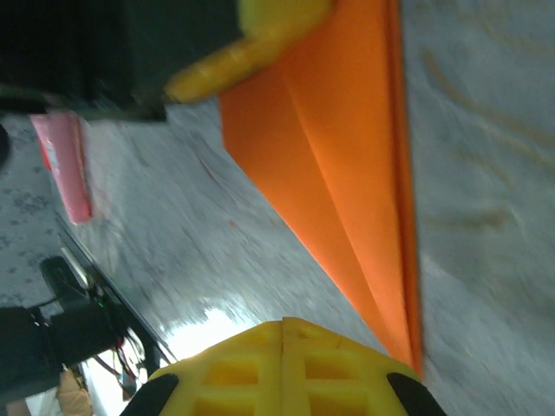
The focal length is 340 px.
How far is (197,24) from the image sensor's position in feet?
0.297

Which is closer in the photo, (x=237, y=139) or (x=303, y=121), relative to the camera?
(x=303, y=121)

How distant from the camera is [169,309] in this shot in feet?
0.934

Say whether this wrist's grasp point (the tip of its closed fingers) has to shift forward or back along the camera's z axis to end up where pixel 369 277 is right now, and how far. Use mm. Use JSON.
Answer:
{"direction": "forward", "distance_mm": 30}

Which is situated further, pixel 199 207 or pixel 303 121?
pixel 199 207

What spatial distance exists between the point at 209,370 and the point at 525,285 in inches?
3.26

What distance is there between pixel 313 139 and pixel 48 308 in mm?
397

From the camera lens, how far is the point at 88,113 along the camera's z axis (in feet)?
0.338

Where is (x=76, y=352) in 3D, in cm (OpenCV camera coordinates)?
(-21.8, 15.6, 36.2)

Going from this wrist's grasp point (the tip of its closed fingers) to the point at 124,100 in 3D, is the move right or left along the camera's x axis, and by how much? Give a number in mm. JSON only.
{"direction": "left", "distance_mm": 47}

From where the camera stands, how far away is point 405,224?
0.110 meters

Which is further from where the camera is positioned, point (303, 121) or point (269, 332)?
point (303, 121)

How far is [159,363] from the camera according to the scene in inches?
13.24

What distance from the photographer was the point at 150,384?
2.43 inches

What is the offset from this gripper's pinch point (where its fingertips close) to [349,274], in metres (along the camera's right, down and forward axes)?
(0.026, -0.010, 0.038)

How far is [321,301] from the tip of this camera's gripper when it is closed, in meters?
0.057

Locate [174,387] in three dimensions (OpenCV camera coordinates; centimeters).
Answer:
(-1.9, 3.2, 6.0)

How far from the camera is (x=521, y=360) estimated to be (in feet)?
0.305

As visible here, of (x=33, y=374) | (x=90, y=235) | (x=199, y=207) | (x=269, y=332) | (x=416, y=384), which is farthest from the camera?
(x=90, y=235)

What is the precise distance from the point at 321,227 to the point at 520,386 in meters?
0.079

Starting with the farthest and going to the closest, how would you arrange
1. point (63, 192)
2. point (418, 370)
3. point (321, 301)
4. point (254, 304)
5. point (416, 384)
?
point (63, 192), point (254, 304), point (321, 301), point (418, 370), point (416, 384)

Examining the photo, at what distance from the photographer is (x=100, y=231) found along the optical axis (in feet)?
1.306

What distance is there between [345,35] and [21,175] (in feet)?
2.087

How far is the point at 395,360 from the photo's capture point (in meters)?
0.068

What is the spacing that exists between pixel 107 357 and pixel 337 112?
47.4cm

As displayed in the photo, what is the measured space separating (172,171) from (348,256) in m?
0.145

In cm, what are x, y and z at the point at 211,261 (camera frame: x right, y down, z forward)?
(-4.2, 3.3, 21.3)
